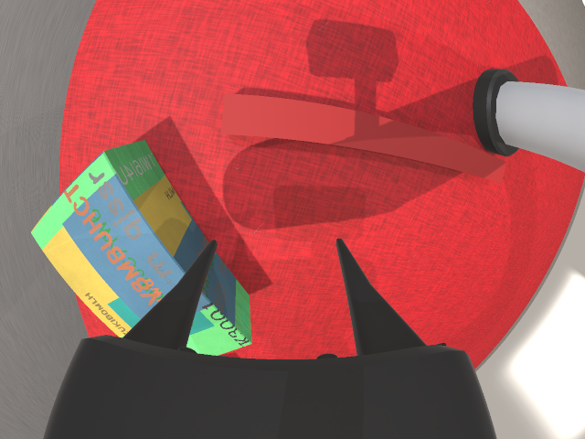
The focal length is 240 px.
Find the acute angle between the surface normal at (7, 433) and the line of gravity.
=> 90 deg
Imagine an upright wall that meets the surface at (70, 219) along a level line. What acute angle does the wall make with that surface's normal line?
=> 0 deg
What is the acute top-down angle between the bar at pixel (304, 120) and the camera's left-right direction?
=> 7 deg
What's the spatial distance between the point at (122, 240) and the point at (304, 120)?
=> 12 centimeters
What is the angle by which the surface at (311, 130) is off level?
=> 0 deg
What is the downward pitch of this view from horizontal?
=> 64 deg
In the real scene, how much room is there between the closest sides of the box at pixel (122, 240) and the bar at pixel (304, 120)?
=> 5 centimeters
